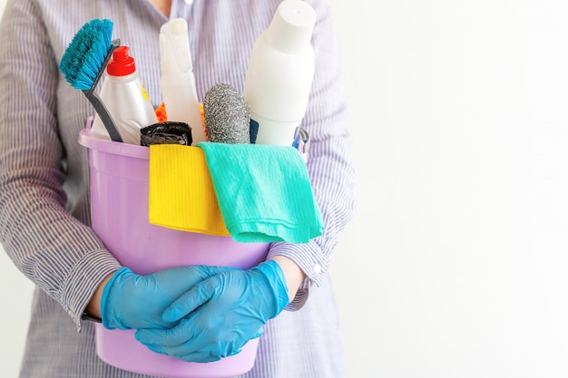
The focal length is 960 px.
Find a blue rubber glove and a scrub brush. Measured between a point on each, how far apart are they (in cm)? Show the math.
Blue rubber glove: at (220, 315), depth: about 115.5 cm
Scrub brush: at (91, 65), depth: about 110.0 cm
Difference across the image: about 32.8 cm
Depth difference = 115.5 - 110.0 = 5.5 cm
Straight-line distance = sqrt(difference across the image^2 + depth difference^2) = sqrt(32.8^2 + 5.5^2) = 33.3 cm
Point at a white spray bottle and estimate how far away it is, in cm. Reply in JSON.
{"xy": [179, 78], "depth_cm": 117.6}
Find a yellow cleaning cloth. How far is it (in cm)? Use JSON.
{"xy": [182, 190], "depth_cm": 109.1}
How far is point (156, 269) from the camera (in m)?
1.190
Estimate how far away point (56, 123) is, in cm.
145.0
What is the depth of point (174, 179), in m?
1.081
